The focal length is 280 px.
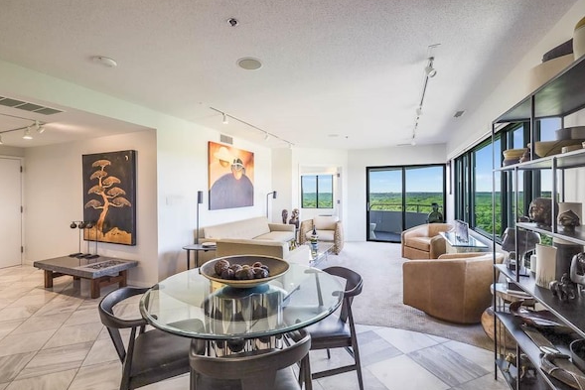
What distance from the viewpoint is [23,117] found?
3330mm

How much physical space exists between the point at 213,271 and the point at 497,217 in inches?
150

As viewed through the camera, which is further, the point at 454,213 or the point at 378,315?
the point at 454,213

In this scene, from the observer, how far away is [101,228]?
14.0 ft

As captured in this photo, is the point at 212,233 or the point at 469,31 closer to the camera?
the point at 469,31

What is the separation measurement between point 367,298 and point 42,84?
4216 millimetres

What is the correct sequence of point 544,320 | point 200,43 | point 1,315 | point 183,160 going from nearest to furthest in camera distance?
point 544,320
point 200,43
point 1,315
point 183,160

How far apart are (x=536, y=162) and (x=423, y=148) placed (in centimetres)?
599

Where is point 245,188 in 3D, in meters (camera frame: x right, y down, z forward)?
(-1.03, -0.15, 6.16)

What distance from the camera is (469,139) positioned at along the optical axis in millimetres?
4423

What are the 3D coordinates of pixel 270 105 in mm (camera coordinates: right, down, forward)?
(-298, -1185, 3738)

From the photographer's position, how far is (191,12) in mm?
1776

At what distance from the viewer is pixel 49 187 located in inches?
196

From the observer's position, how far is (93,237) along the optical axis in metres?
4.35

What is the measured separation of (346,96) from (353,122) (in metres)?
1.36

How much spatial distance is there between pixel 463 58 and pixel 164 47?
2.49 meters

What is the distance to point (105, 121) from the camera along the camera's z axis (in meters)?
3.47

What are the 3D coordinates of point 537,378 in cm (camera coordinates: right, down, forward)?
(154, 115, 184)

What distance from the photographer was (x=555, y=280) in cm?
153

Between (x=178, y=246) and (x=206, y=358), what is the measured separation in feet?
11.6

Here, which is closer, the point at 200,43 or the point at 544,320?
the point at 544,320

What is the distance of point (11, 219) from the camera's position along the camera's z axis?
17.1 feet

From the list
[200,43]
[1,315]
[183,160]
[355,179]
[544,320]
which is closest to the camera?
[544,320]
